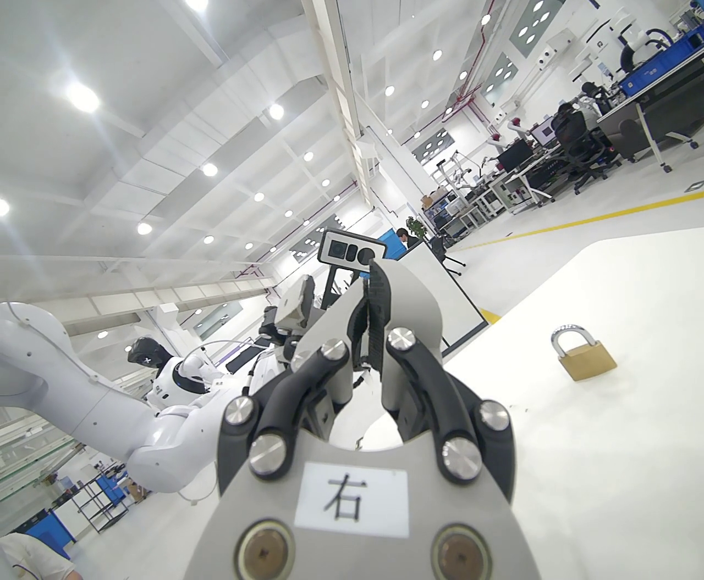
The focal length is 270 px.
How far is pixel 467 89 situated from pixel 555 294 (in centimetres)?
691.1

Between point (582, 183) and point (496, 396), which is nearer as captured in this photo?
point (496, 396)

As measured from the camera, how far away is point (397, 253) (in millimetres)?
2046

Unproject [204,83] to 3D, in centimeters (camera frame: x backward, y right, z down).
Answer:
(-254.1, -151.3, -197.2)

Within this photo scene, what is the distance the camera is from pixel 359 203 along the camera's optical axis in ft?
19.454

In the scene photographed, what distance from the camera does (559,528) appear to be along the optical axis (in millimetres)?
165

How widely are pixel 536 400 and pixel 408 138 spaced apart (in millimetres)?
6525

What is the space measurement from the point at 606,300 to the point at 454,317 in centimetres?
168.9

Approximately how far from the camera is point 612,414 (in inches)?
8.15

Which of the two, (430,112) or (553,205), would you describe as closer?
(553,205)

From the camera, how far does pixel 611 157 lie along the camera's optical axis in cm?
314.5

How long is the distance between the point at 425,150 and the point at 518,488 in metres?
6.544

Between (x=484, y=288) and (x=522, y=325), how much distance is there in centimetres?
267.7

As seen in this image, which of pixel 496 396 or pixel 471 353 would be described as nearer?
pixel 496 396

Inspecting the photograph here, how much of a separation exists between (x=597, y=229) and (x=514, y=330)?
247.2cm

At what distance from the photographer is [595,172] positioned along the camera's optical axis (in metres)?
3.185

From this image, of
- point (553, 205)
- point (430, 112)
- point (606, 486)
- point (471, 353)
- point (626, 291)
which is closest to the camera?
point (606, 486)

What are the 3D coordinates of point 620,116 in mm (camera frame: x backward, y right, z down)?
(-2487, 2861, -1679)

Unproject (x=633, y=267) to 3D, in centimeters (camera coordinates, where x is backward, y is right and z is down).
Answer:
(-33.8, 39.7, -0.9)

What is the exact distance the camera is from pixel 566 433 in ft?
0.737

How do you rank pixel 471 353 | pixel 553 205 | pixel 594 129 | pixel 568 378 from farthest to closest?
pixel 553 205 → pixel 594 129 → pixel 471 353 → pixel 568 378

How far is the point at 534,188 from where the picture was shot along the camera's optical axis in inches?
155.88

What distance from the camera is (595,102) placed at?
2.895 m
